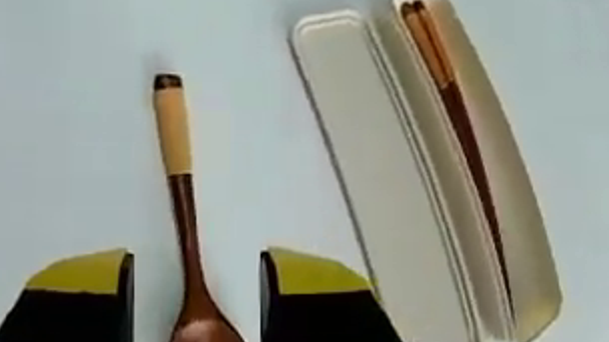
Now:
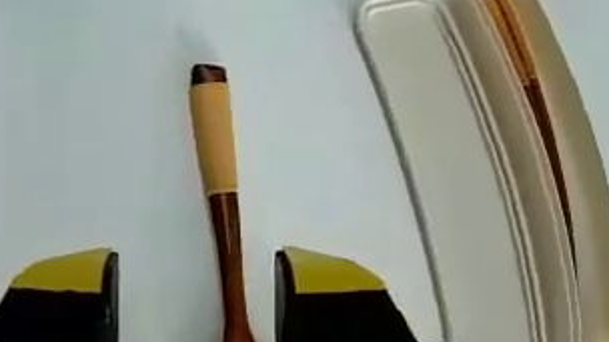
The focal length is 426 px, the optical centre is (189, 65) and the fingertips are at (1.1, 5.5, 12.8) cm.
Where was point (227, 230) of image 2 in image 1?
[184, 204]
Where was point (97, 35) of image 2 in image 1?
[75, 52]
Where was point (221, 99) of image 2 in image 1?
[178, 101]
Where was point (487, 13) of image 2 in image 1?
[406, 27]
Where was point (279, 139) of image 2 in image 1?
[226, 133]
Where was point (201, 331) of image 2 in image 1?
[167, 295]
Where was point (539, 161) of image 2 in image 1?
[456, 155]
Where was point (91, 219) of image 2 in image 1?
[72, 208]
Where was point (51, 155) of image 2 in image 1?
[39, 153]
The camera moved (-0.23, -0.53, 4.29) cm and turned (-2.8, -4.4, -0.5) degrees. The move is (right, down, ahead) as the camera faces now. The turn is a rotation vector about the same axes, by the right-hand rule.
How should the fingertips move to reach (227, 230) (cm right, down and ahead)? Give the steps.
Match in image 1: (184, 204)
Lens distortion: small
With the camera's turn undone = (184, 204) rotated by (2.8, 4.4, 0.5) degrees = (215, 182)
Shift in y = 182 - 230 = -48 px
Pixels from centre = 182 - 65 = 117 px
Depth = (focal length * move down - pixels from centre * move ahead) / shift = (426 * (-0.53) - 117 * 4.29) / (-48) = (-225.78 - 501.93) / (-48) = -727.71 / (-48) = 15.2 cm
Right of the camera ≈ 1.4 cm
Down from the camera ≈ 6.2 cm
Offset = (right, down, depth) - fingertips = (1.4, 6.2, 15.2) - (1.1, 5.5, 12.8) = (0.3, 0.7, 2.4) cm
If I closed now, would that point be between the fingertips? no
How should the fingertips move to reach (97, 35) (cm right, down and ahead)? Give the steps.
Match in image 1: (75, 52)
Lens distortion: small
With the camera's turn undone = (75, 52) rotated by (2.8, 4.4, 0.5) degrees = (109, 31)
Shift in x = 109 - 97 = 12 px
Pixels from centre = 109 - 189 = -80 px
Depth = (focal length * move right - pixels from centre * move ahead) / shift = (426 * (-0.23) - (-80) * 4.29) / 12 = (-97.98 - (-343.2)) / 12 = 245.22 / 12 = 20.4 cm
Right of the camera = (x - centre x) * depth / focal length = (97 - 189) * 20.4 / 426 = -4.4 cm
Down from the camera = (y - centre y) * depth / focal length = (35 - 65) * 20.4 / 426 = -1.4 cm
Offset = (right, down, depth) - fingertips = (-4.4, -1.4, 20.4) - (1.1, 5.5, 12.8) = (-5.5, -6.9, 7.6) cm
If I closed now, would that point be between the fingertips? no
